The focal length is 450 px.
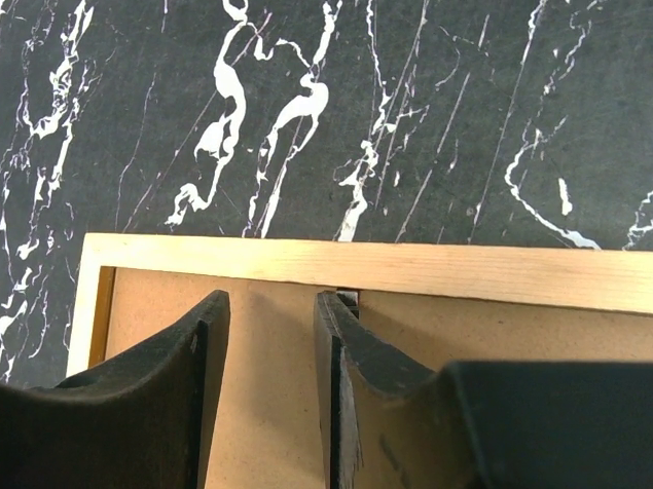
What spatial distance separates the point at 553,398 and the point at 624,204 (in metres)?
0.120

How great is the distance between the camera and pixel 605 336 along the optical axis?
4.73 inches

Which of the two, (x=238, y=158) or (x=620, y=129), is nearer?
(x=620, y=129)

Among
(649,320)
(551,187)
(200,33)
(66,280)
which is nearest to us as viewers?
(649,320)

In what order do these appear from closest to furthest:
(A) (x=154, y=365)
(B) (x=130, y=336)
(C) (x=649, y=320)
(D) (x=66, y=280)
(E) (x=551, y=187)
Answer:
(A) (x=154, y=365) < (C) (x=649, y=320) < (E) (x=551, y=187) < (B) (x=130, y=336) < (D) (x=66, y=280)

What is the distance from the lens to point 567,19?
5.68 inches

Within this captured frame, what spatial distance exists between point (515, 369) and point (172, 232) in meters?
0.192

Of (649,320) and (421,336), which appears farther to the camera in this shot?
(421,336)

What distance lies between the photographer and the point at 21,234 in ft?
0.855

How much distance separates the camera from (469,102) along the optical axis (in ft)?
0.504

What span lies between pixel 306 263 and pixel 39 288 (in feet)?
0.617

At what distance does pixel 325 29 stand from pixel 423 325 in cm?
12.5

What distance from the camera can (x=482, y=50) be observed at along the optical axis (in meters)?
0.154

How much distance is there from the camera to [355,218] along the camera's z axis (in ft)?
0.544

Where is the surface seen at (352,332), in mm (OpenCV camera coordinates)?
(6, 20, 103)

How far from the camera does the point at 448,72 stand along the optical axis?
0.158 meters

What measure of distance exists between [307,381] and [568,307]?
83 mm

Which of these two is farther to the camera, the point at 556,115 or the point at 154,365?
the point at 556,115

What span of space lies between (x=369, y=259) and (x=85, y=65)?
0.222 metres

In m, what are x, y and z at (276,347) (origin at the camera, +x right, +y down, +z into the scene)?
(-0.019, 0.038, 0.162)

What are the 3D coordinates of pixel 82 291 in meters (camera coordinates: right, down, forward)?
(-0.114, 0.022, 0.198)

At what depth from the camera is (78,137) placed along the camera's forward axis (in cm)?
24.7

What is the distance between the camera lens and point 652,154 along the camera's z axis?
130 mm
